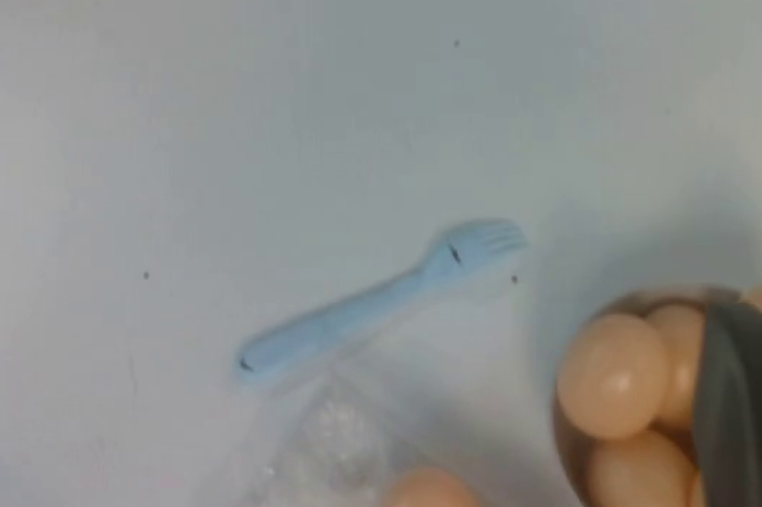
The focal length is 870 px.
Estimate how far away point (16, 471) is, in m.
0.425
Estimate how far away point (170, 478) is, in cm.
41.2
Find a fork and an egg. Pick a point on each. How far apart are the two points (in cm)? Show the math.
Fork: at (472, 245), depth ≈ 45.3 cm
Egg: at (639, 475), depth ≈ 35.0 cm
Offset across the image ≈ 10.5 cm
Depth offset = 45.3 − 35.0 = 10.3 cm
Total distance = √(offset across the image² + depth offset²) = √(10.5² + 10.3²) = 14.7 cm
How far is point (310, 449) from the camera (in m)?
0.409
